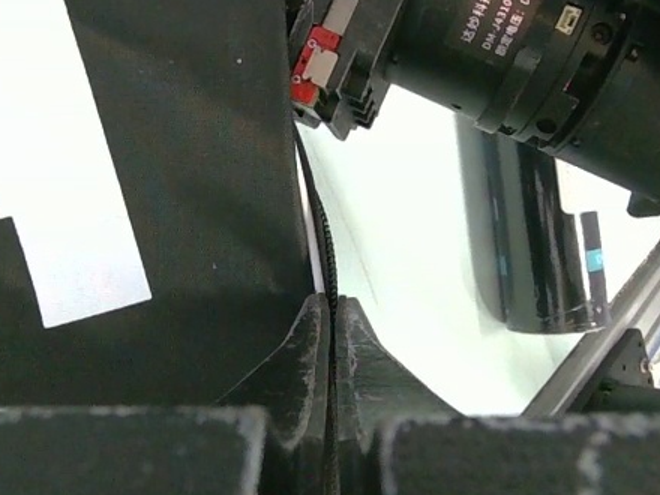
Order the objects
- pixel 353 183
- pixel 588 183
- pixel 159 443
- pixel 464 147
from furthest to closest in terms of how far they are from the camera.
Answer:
pixel 464 147
pixel 588 183
pixel 353 183
pixel 159 443

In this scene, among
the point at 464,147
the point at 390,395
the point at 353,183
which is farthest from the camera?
the point at 464,147

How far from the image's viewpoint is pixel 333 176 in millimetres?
313

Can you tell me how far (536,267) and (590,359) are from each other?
0.165m

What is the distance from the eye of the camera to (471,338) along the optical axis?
0.383m

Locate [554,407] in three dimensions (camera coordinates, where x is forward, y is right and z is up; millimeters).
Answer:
(440, 172, -122)

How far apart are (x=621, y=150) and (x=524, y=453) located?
158mm

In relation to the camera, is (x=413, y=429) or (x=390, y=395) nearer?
(x=413, y=429)

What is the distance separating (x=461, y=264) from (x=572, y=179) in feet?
0.286

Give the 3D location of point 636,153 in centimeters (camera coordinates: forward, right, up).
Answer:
(16.4, 8.9, 2.7)

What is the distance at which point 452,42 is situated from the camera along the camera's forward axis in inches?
6.14

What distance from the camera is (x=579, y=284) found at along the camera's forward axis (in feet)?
1.171

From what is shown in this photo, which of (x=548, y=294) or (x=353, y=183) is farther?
(x=548, y=294)

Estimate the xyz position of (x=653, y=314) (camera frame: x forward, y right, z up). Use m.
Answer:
(0.575, 0.327, -0.067)

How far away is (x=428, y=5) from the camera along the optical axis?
0.153 metres

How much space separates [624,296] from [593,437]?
0.579 meters

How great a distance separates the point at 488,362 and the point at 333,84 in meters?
0.291

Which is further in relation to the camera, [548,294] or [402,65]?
[548,294]

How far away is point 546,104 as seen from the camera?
16.1 cm

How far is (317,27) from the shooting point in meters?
0.148

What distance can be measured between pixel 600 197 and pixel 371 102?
0.858ft

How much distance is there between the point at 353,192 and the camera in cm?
32.1

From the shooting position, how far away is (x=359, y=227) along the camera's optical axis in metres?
0.322
